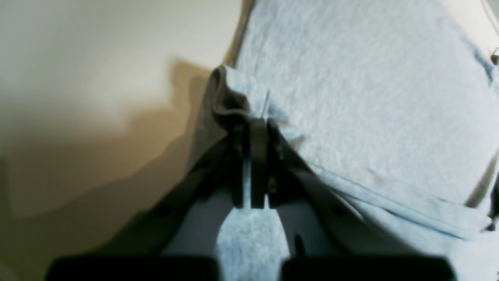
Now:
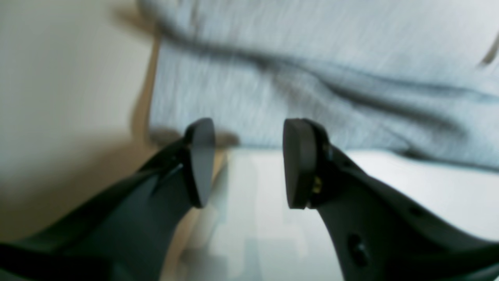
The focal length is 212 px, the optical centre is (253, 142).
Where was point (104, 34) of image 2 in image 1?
[108, 62]
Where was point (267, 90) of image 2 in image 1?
hidden
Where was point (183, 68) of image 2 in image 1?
hidden
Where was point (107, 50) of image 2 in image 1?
[108, 93]
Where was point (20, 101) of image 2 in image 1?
out of view
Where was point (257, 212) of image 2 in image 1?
out of view
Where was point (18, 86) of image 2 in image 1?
out of view
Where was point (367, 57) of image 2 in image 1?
[402, 178]
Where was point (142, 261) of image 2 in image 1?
on the gripper
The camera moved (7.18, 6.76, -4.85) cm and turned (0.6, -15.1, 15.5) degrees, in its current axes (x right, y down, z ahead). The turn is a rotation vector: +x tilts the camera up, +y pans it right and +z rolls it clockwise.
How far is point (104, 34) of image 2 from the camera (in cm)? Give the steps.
Same point in image 1: (108, 62)
Lens distortion: small
Without the rotation = (108, 62) rotated by (-0.6, 15.1, -15.5) degrees = (166, 104)
Parallax in y = 104 - 34 = 70 px
Pixels from centre = 104 - 142 = -38 px
Depth = (focal length * move down - pixels from centre * move ahead) / parallax = (212 * 6.76 - (-38) * (-4.85)) / 70 = (1433.12 - 184.3) / 70 = 1248.82 / 70 = 17.8 cm
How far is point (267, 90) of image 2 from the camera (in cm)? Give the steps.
Same point in image 1: hidden, so can't triangulate
Depth ~ 17.2 cm
